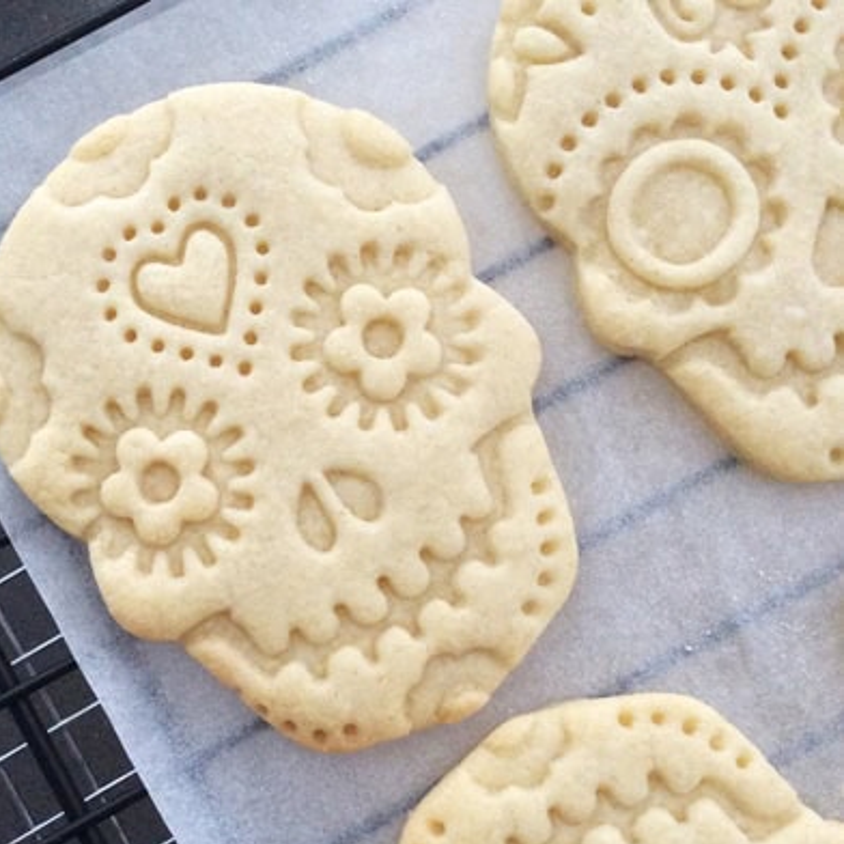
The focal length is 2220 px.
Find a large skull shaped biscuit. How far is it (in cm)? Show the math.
Position in the image: (276, 408)
Edge pixels: (102, 130), (470, 711)
Span in pixels = sqrt((470 - 102)^2 + (711 - 130)^2) = 688 px
True span: about 9.3 cm
Distance from the camera = focal length * true span / span in pixels = 2220 * 9.3 / 688 = 30.0 cm
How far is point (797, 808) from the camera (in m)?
0.301
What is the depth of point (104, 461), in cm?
30.1
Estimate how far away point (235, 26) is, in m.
0.312
